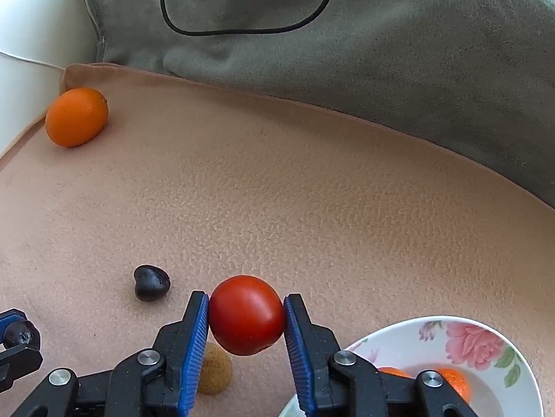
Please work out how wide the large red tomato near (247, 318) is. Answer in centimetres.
Around 3.0 centimetres, I'd say.
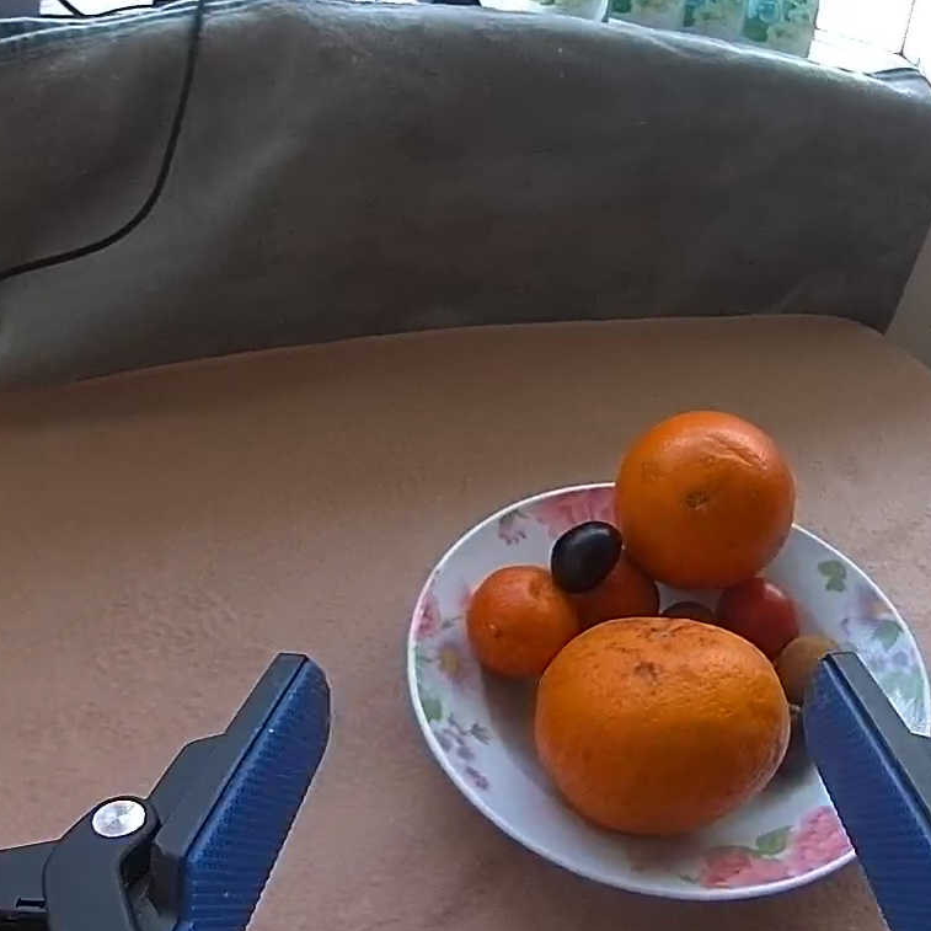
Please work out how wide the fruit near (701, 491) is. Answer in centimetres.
Around 6.1 centimetres, I'd say.
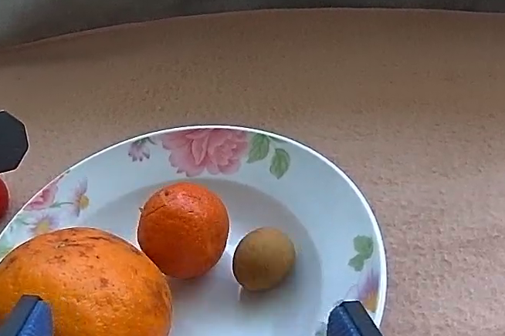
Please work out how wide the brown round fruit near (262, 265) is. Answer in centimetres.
Around 2.9 centimetres, I'd say.
